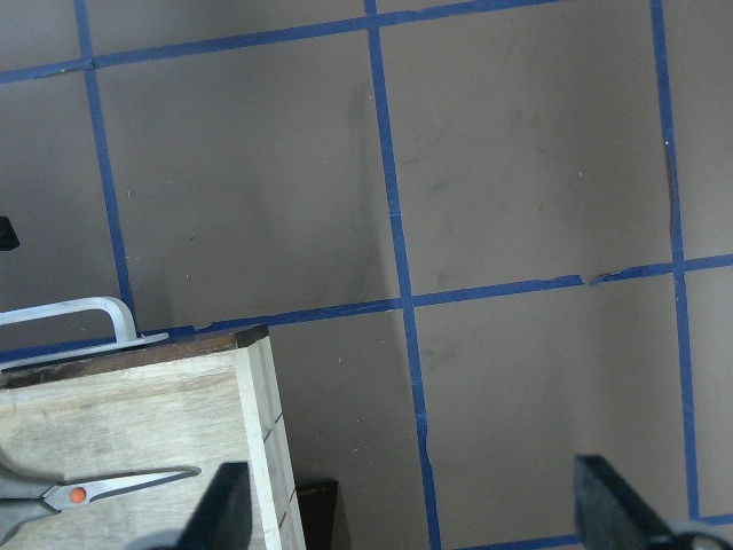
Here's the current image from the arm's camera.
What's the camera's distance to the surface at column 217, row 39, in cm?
Maybe 44.4 centimetres.
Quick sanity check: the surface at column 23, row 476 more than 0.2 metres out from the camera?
yes
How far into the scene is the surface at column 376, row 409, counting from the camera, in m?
0.476 metres or so.
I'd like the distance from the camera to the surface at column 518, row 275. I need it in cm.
46.4 centimetres, roughly.
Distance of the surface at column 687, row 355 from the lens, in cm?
Maybe 47.1 centimetres.
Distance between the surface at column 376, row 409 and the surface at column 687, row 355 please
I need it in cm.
My estimate is 28.1 centimetres.
